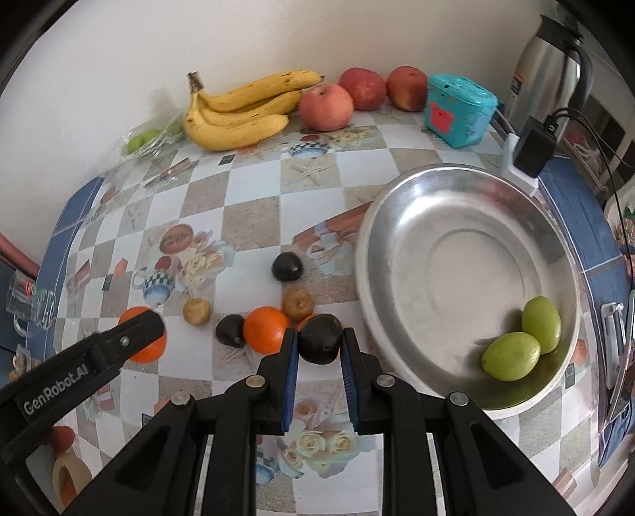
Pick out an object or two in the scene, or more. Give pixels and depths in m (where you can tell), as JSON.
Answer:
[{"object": "black adapter", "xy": [534, 149]}, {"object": "glass", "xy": [28, 302]}, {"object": "steel bowl", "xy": [468, 222], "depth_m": 0.212}, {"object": "teal box", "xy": [458, 109], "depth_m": 0.205}, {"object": "steel kettle", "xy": [550, 68]}, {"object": "dark plum", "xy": [320, 337], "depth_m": 0.112}]

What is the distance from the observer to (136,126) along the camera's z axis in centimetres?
34.1

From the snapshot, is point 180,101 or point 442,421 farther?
point 180,101

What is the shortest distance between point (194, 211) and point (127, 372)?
208 mm

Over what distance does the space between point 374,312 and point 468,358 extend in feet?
0.313

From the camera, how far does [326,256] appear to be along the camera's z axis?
0.710ft

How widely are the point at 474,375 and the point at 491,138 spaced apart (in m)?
0.348

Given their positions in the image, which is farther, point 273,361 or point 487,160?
point 487,160

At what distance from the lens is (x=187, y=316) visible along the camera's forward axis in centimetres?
19.1

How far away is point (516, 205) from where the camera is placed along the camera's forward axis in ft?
0.622

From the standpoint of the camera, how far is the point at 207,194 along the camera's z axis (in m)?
0.271

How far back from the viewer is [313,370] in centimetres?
17.9

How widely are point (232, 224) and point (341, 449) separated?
23.7 cm

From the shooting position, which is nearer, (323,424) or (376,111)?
(323,424)

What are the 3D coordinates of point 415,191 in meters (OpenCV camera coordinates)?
(0.094, -0.078, 0.209)

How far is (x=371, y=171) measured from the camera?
0.823ft

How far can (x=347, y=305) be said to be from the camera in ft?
0.646

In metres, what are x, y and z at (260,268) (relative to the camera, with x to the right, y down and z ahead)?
(-0.052, -0.005, 0.221)
